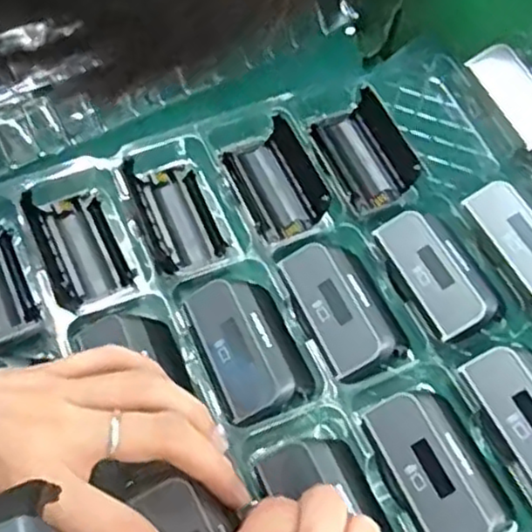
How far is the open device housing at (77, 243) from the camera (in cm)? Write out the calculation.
Endpoints: (28, 190), (78, 309)
True size ~ 7.2 cm
Apparent size = sqrt((78 - 28)**2 + (309 - 190)**2) = 129 px
Focal length ~ 690 px
Distance = focal length * true size / apparent size = 690 * 7.2 / 129 = 38.5 cm
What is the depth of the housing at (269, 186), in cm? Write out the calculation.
Endpoints: (251, 144), (302, 233)
True size ~ 6.0 cm
Apparent size = sqrt((302 - 251)**2 + (233 - 144)**2) = 103 px
Distance = focal length * true size / apparent size = 690 * 6.0 / 103 = 40.2 cm
